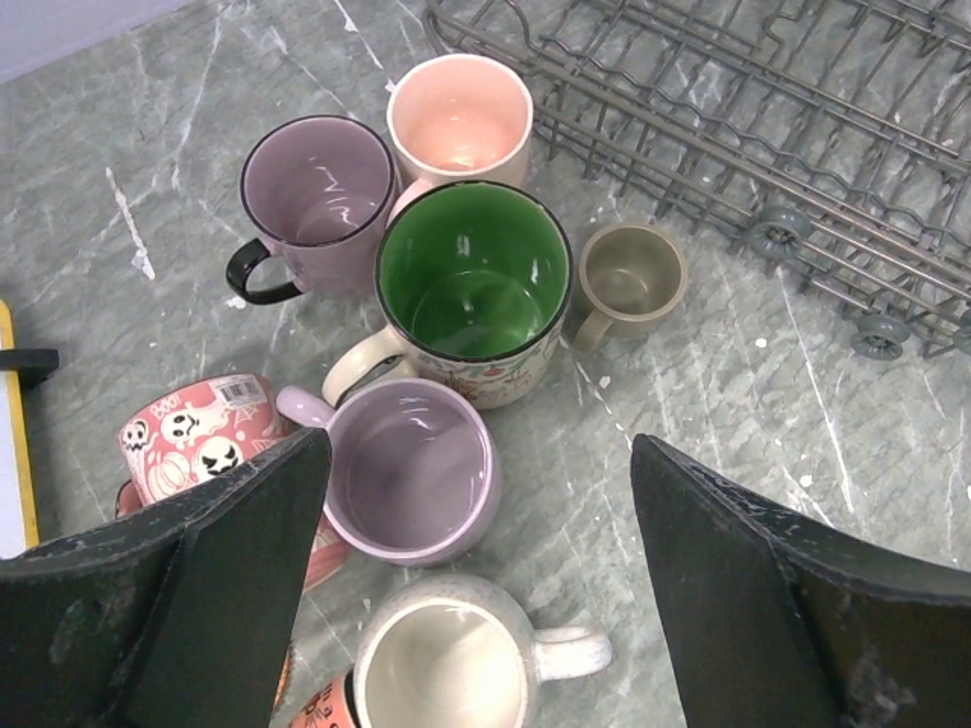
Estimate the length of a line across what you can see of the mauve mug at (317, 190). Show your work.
Actual span: about 11.2 cm
Edge pixels: (302, 293), (328, 116)
Span in the image = sqrt((328 - 302)^2 + (293 - 116)^2) = 179 px
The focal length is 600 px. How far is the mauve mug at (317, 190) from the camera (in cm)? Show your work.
Distance from the camera = focal length * actual span / span in the image = 600 * 11.2 / 179 = 37.5 cm
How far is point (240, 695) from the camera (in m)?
0.099
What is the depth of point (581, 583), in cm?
36.1
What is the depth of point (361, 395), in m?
0.308
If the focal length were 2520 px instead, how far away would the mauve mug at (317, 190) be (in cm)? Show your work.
Distance from the camera = focal length * actual span / span in the image = 2520 * 11.2 / 179 = 157.7 cm
